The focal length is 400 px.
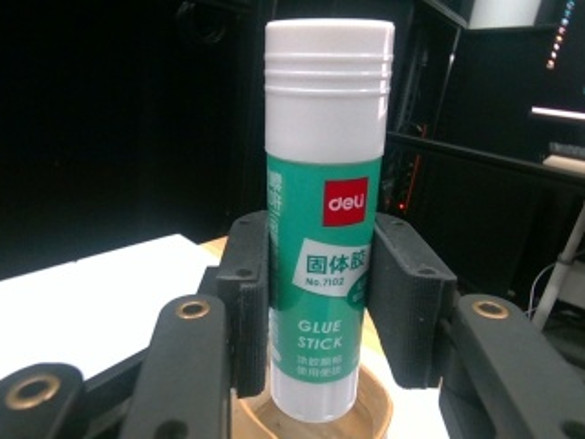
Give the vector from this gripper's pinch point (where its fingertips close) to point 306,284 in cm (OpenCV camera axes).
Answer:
(-0.2, 0.7, -3.0)

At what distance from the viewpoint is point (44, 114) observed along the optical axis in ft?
3.042

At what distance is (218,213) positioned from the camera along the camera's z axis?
1445 millimetres

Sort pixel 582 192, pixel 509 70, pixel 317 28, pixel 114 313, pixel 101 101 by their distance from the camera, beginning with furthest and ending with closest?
1. pixel 509 70
2. pixel 101 101
3. pixel 582 192
4. pixel 114 313
5. pixel 317 28

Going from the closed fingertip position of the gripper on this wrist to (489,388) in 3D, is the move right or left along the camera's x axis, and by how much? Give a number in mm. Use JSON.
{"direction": "right", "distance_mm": 22}

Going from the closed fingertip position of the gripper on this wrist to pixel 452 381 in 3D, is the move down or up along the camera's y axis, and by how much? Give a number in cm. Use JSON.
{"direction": "down", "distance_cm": 2.2}

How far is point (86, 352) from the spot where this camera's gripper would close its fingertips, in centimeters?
24.7

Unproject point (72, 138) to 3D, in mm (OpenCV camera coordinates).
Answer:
(-567, -209, 995)

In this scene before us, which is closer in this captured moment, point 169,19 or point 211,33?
point 169,19

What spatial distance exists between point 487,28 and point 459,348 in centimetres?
194.6

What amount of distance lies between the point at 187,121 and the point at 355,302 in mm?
1235

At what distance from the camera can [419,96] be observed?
6.031ft

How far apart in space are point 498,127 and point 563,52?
460 millimetres

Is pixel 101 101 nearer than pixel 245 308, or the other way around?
pixel 245 308

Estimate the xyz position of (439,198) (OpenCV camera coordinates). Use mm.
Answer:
(672, -96, 1848)

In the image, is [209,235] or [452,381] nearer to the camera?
[452,381]

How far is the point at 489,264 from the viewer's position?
1625 mm

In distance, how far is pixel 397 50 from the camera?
50.51 inches

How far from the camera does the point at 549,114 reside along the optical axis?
126.6cm

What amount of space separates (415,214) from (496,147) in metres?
0.462

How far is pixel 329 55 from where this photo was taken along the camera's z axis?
0.064 m

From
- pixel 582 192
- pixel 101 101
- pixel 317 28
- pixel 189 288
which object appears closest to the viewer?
pixel 317 28

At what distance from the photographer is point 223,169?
4.593 ft

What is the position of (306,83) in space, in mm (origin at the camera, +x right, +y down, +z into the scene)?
(2, -23, 67)

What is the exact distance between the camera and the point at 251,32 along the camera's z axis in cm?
120.5

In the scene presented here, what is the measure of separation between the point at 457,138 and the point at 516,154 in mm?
254

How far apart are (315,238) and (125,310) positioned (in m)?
0.306
